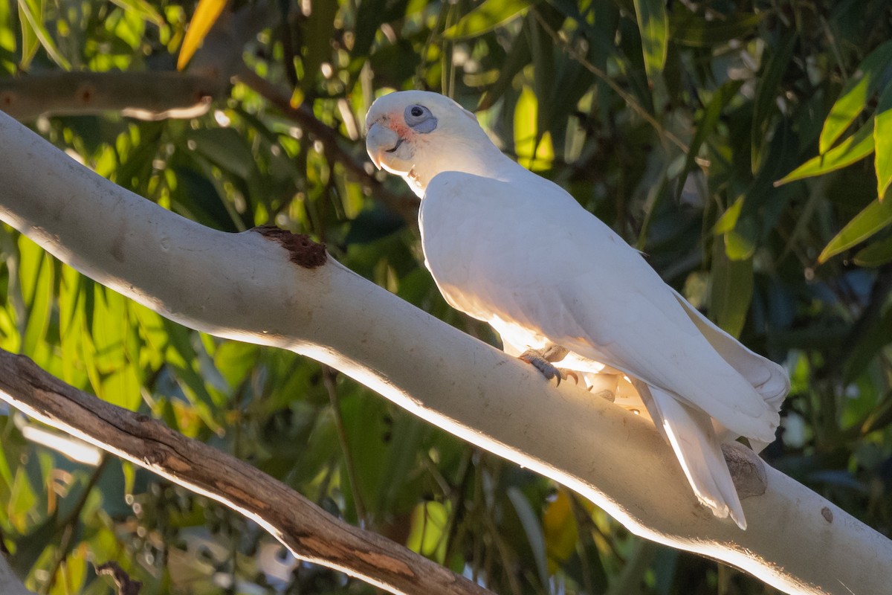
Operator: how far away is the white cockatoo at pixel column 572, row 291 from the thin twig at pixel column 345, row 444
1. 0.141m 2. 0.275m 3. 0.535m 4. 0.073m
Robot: 2
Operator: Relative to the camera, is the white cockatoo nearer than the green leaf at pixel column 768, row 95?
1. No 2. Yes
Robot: 2
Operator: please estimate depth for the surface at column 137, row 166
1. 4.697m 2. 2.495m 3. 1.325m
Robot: 3
